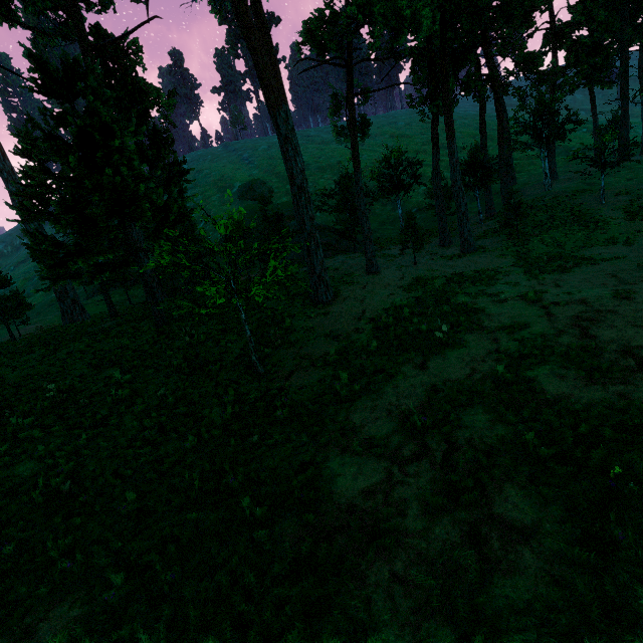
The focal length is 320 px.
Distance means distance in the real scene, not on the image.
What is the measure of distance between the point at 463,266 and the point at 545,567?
1916 centimetres

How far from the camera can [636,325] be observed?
825 centimetres

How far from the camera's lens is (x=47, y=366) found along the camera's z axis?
1379 centimetres

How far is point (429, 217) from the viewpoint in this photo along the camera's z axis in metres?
39.1

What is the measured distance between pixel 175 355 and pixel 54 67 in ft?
40.0

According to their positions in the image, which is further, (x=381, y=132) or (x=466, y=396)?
(x=381, y=132)

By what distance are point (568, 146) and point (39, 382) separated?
68198 mm

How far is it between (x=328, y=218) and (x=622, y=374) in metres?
42.4

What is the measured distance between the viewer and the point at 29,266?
6322cm

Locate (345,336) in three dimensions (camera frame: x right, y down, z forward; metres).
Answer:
(0.94, 0.58, 12.74)

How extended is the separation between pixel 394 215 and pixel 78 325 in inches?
1456

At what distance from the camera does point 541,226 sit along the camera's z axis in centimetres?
2450

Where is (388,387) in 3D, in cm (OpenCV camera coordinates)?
(188, 185, 903)

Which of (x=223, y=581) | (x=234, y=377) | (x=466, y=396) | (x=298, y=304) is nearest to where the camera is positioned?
(x=223, y=581)

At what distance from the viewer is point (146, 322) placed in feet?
52.7

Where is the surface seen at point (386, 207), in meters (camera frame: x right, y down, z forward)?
(9.25, -16.28, 45.91)

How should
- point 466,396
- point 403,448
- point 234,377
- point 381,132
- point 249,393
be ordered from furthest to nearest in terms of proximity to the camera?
point 381,132
point 234,377
point 249,393
point 466,396
point 403,448

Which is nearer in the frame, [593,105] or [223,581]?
[223,581]

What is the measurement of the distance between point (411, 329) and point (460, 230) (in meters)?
14.8

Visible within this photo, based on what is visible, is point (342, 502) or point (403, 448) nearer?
point (342, 502)

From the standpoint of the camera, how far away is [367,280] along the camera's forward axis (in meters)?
18.8

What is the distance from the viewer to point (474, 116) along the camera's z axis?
255ft

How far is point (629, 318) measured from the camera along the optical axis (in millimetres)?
8648
